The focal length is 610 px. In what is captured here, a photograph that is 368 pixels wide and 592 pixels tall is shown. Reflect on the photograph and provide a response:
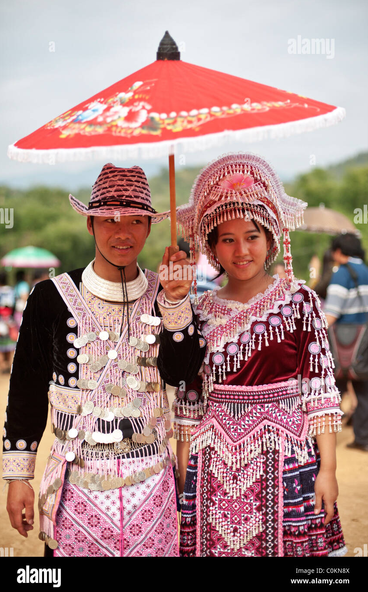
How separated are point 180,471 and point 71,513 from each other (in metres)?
0.50

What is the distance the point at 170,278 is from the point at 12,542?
3.09m

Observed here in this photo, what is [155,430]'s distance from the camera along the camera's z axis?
2.31 metres

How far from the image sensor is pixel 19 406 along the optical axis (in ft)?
7.95

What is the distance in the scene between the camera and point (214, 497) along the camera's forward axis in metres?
2.37

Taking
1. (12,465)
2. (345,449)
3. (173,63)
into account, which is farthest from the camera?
(345,449)

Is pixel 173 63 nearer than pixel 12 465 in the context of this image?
Yes

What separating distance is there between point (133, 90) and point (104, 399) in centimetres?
109

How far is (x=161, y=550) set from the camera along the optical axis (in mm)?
2306

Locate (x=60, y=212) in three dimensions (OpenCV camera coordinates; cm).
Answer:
(-911, -617, 4487)

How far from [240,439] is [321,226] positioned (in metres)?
7.04

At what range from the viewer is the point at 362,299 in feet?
19.4

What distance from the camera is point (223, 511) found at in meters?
2.35

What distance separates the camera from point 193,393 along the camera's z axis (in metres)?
2.50

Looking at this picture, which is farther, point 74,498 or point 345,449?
point 345,449

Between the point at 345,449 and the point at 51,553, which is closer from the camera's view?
the point at 51,553

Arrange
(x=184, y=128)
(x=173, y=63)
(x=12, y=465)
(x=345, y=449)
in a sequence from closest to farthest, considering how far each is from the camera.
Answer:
(x=184, y=128) → (x=173, y=63) → (x=12, y=465) → (x=345, y=449)

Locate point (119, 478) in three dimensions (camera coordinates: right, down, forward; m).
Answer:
(-0.23, 0.66, 2.21)

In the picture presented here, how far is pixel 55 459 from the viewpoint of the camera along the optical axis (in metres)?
2.32

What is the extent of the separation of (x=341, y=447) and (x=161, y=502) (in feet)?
14.6

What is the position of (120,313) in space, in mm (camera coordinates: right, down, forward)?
(-248, 69, 2371)

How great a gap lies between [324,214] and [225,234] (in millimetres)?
7367
